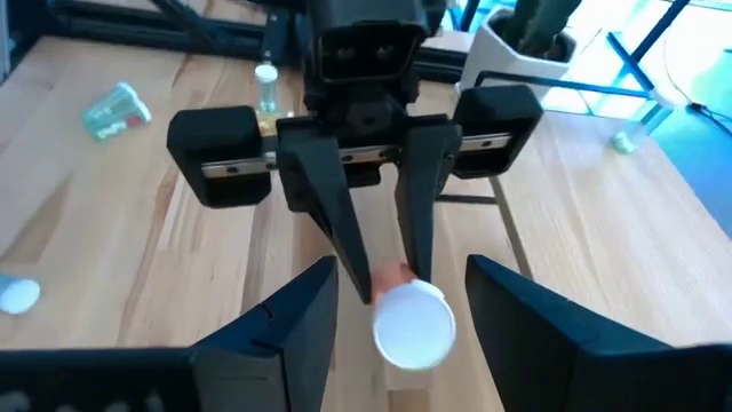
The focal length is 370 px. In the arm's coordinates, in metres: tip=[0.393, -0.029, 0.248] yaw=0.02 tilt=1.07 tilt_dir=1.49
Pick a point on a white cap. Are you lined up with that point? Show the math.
White cap: at (18, 296)
Going straight down, the gripper lands at: (401, 286)
Gap right in the image ≈ -0.264 m
Gap up in the image ≈ 0.082 m (measured parallel to the ground, though from here the point appears below the landing spot)
Image right, in the arm's axes = (cos(yaw), sin(yaw)) = (cos(0.02), sin(0.02)) = (1.000, 0.020)
Image up, in the arm's axes = (-sin(yaw), cos(yaw)) = (-0.020, 1.000)
Move = gap right · image right + gap up · image up = -0.264 · (1.000, 0.020) + 0.082 · (-0.020, 1.000) = (-0.266, 0.077) m
Goal = tip + move = (0.393, -0.029) + (-0.266, 0.077) = (0.127, 0.048) m
Length of the move = √((-0.266)² + 0.077²) = 0.277 m
Lined up (within 0.02 m)? 0.277 ≥ 0.02, so no
